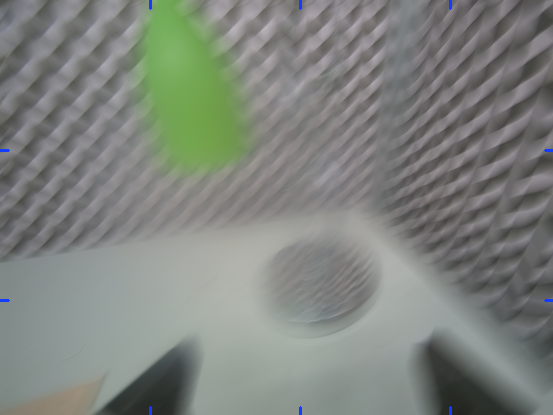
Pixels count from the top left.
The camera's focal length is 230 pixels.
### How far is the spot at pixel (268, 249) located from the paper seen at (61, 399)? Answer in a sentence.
distance from the spot at pixel (268, 249) to the paper seen at (61, 399) is roughly 0.274m

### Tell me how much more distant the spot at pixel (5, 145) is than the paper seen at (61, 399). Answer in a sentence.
Measured from the camera, the spot at pixel (5, 145) sits behind the paper seen at (61, 399) by 0.192m.

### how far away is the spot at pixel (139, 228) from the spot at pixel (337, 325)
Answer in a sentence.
In the real scene, the spot at pixel (337, 325) and the spot at pixel (139, 228) are separated by 0.424m, point to point.

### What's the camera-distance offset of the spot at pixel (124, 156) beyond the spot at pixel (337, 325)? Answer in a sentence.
The extra depth of the spot at pixel (124, 156) over the spot at pixel (337, 325) is 0.179m.

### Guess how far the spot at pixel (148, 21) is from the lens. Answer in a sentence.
The spot at pixel (148, 21) sits 0.174m from the camera.

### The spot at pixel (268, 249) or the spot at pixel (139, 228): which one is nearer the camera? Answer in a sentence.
Of the two, the spot at pixel (268, 249) and the spot at pixel (139, 228), the one nearest the camera is the spot at pixel (268, 249).

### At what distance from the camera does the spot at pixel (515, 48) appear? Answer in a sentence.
The spot at pixel (515, 48) has a depth from the camera of 0.264m.

